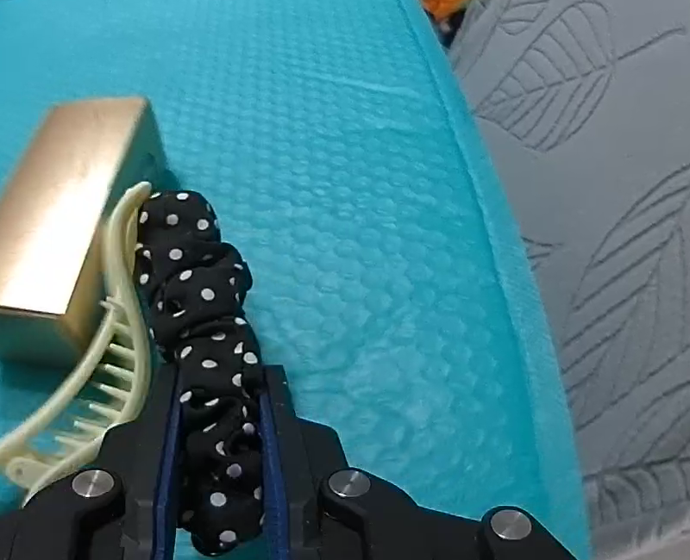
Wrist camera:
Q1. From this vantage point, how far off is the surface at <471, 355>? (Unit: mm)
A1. ~161 mm.

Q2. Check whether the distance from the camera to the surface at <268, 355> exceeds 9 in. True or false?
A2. False.

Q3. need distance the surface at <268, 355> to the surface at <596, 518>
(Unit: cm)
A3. ~15.7 cm.

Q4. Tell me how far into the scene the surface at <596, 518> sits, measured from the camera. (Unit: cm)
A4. ~19.1 cm.

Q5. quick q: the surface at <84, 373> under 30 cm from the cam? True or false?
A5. True.

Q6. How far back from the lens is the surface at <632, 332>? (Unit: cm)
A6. ~20.3 cm.

